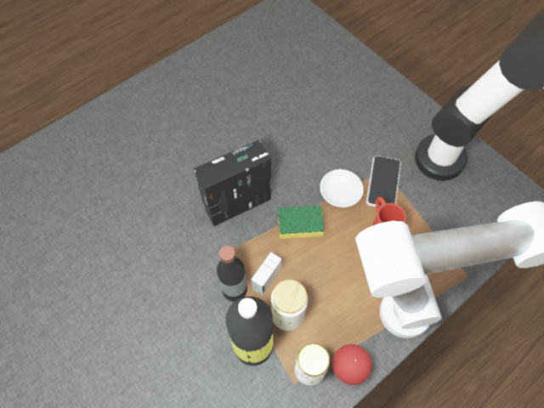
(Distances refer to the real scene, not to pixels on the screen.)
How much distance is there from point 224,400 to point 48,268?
0.54 metres

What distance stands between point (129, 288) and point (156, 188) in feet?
0.91

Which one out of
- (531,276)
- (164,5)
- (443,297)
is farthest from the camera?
(164,5)

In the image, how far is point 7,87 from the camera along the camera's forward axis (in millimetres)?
2345

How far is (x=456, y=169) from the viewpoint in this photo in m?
1.32

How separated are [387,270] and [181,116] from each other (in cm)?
87.5

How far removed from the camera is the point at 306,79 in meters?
1.50

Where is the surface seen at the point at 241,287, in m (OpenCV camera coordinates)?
(-0.067, 0.186, 1.126)

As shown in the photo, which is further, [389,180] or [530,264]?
[389,180]

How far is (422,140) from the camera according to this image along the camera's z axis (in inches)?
53.53

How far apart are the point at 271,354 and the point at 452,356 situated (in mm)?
931

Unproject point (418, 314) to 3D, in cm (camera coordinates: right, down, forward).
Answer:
(30.1, 22.8, 103.8)

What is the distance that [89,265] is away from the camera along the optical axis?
123.3cm

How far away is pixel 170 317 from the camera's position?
46.21 inches

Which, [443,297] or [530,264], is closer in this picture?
[530,264]

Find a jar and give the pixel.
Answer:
(288,304)

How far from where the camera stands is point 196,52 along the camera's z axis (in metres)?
1.55

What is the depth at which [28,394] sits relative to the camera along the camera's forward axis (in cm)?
109.6
